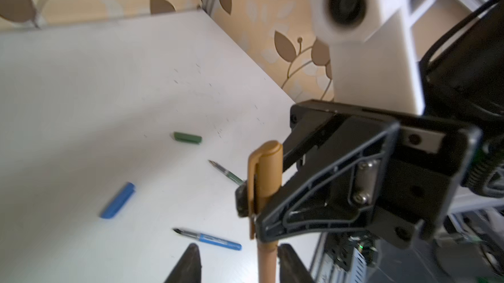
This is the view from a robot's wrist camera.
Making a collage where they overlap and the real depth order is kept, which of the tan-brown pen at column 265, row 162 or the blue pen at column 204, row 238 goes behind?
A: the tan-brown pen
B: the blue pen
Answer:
B: the blue pen
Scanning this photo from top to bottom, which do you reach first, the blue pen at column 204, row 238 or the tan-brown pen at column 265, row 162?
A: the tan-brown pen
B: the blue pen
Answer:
A: the tan-brown pen
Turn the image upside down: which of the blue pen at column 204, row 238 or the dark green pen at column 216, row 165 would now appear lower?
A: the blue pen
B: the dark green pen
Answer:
B: the dark green pen
